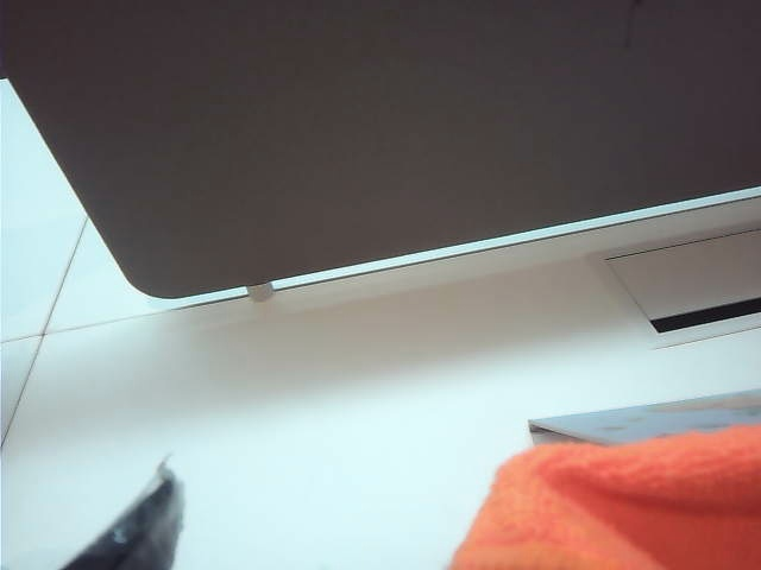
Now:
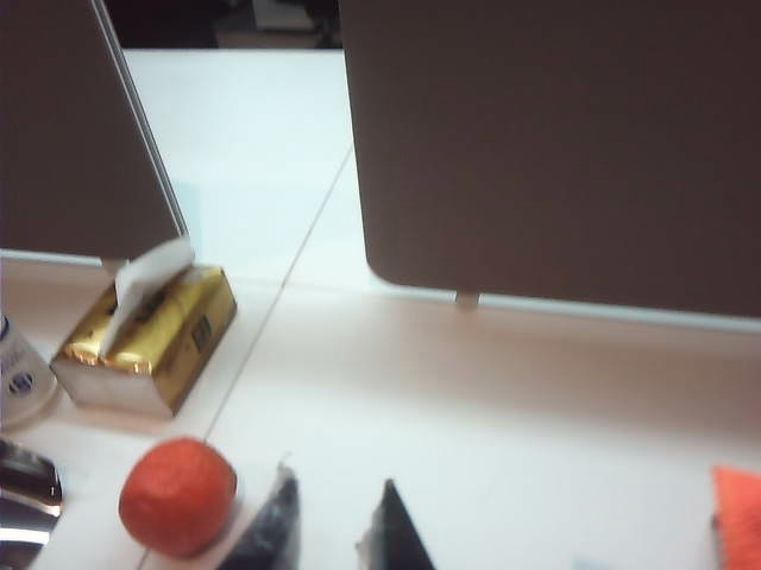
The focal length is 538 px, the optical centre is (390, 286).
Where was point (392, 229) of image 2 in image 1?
[142, 235]
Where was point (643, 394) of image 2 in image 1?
[446, 332]
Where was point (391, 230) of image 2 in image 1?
[141, 237]
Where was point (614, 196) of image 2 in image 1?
[358, 144]
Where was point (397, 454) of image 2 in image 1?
[206, 480]
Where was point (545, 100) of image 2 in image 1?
[247, 54]
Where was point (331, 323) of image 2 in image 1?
[109, 360]
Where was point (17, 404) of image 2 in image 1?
out of view
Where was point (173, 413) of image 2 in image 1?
out of view
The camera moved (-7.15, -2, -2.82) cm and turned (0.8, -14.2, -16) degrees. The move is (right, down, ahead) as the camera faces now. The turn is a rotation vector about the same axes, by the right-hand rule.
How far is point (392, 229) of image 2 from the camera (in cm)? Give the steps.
In image 1: (142, 235)
Lens distortion: small
Without the rotation = (142, 235) rotated by (-0.8, 14.2, 16) degrees = (309, 202)
Disparity in x = 309 − 392 = -83 px
Pixels from centre = 309 − 390 = -81 px
Depth = (focal length × move right − pixels from centre × move ahead) ÷ disparity = (538 × (-7.15) − (-81) × (-2.82)) ÷ (-83) = (-3846.7 − 228.42) ÷ (-83) = -4075.12 ÷ (-83) = 49.1 cm
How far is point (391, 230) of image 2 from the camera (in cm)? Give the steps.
In image 1: (141, 237)
Lens distortion: small
Without the rotation = (141, 237) rotated by (-0.8, 14.2, 16) degrees = (307, 204)
Disparity in x = 307 − 391 = -84 px
Pixels from centre = 307 − 390 = -83 px
Depth = (focal length × move right − pixels from centre × move ahead) ÷ disparity = (538 × (-7.15) − (-83) × (-2.82)) ÷ (-84) = (-3846.7 − 234.06) ÷ (-84) = -4080.76 ÷ (-84) = 48.6 cm
